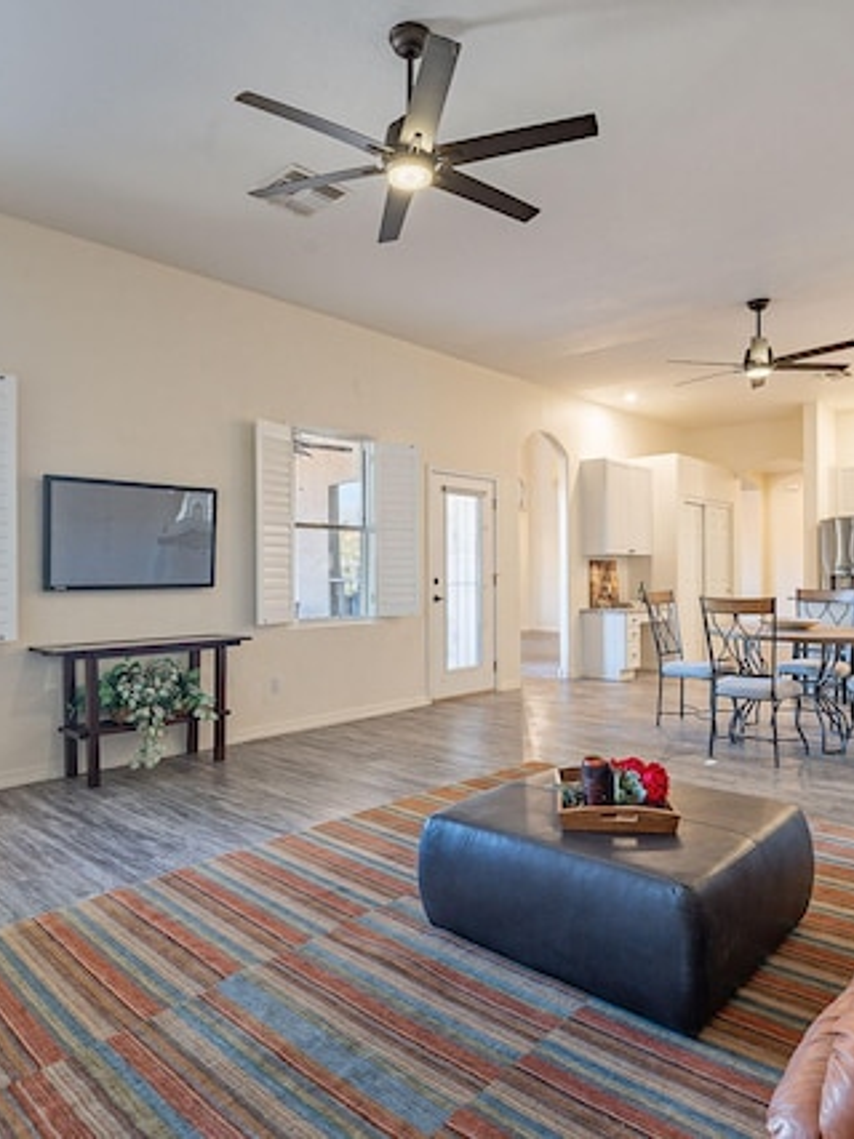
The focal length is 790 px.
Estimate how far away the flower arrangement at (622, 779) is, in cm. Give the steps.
Edges: (560, 785), (670, 785)
Physical size ≈ 33.2 cm
Apparent size = 670 − 560 = 110 px
Depth = focal length × physical size ÷ apparent size = 790 × 33.2 ÷ 110 = 238.4 cm
